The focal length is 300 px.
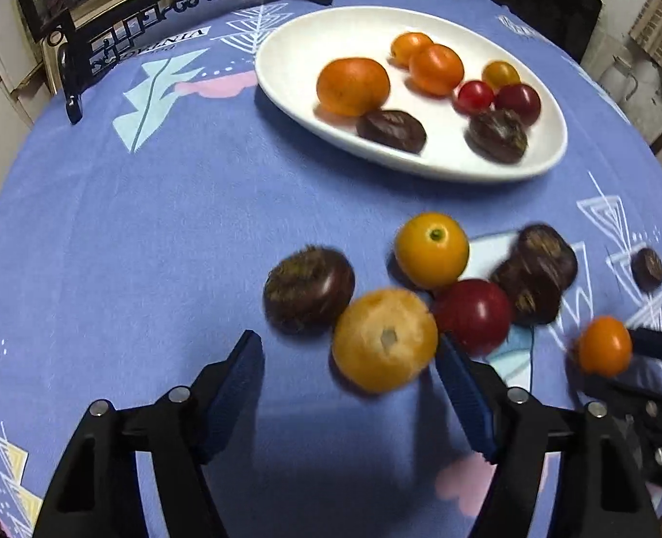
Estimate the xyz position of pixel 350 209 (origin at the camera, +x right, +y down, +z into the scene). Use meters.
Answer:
(0.010, -0.033, 0.163)

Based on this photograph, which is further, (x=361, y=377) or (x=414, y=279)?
(x=414, y=279)

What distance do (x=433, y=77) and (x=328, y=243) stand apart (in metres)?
0.15

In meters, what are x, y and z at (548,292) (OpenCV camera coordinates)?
(0.102, 0.012, 0.113)

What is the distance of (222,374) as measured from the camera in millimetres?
83

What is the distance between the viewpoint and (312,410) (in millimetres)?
122

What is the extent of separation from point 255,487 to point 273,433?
0.03 meters

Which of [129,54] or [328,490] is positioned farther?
[129,54]

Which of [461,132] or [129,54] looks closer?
[461,132]

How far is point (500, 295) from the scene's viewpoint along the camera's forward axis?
112mm

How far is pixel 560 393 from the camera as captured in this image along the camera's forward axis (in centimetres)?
12.0

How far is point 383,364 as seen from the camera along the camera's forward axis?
0.10 m

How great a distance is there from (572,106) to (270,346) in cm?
40.0

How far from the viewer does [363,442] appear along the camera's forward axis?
11.7 cm

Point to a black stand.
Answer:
(122, 45)

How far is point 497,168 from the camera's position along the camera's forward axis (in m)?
0.17

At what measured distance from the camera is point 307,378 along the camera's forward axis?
0.13 metres

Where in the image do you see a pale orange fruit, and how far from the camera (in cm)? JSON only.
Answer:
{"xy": [384, 340], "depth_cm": 10.6}

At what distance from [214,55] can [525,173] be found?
30.7cm
